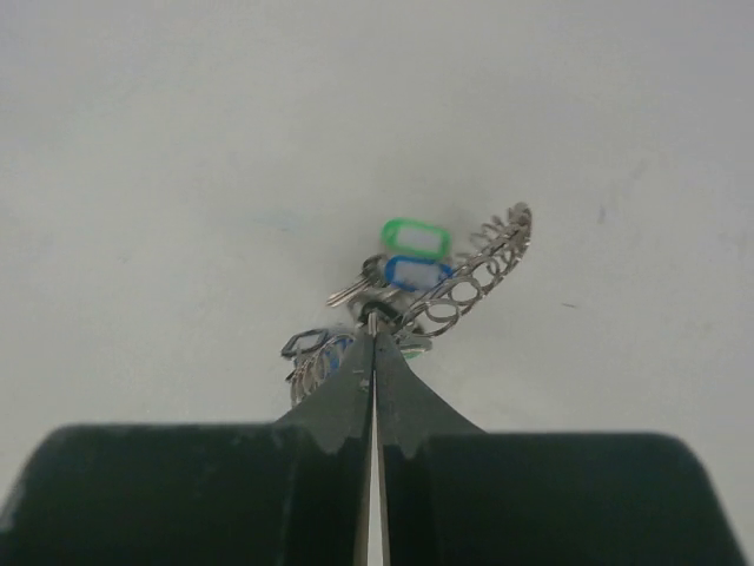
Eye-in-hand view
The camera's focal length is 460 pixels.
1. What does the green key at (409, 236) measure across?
~25 millimeters.
